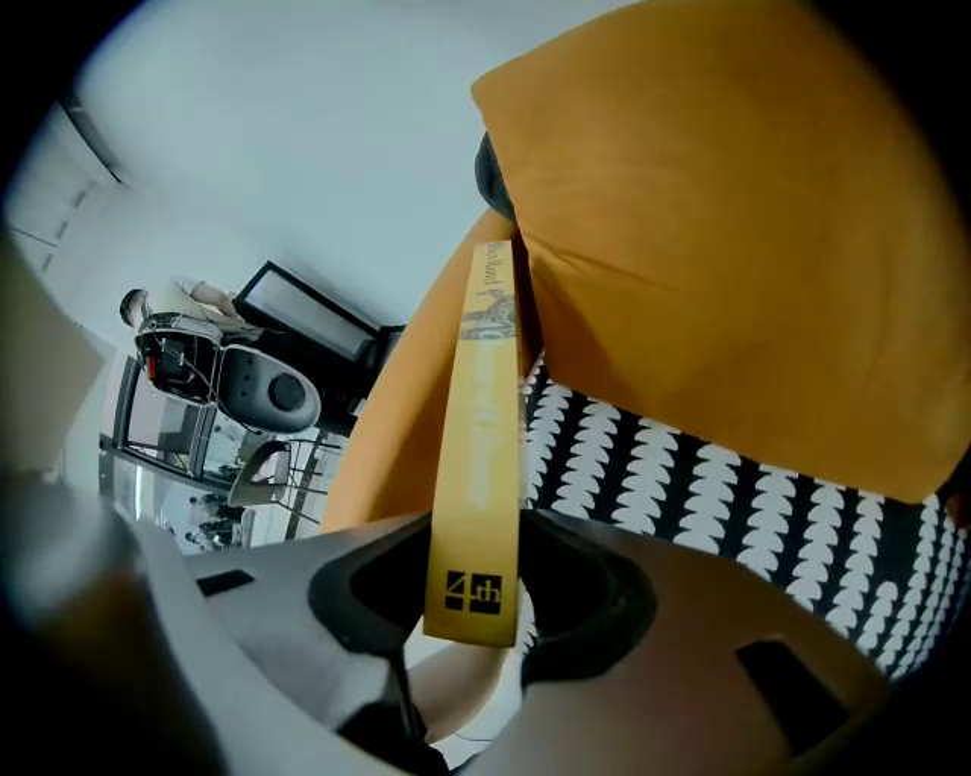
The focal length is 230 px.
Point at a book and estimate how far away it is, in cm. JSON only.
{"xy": [477, 425], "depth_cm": 10.0}
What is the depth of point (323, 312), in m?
1.333
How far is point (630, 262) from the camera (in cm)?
14.1
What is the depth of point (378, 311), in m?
1.224
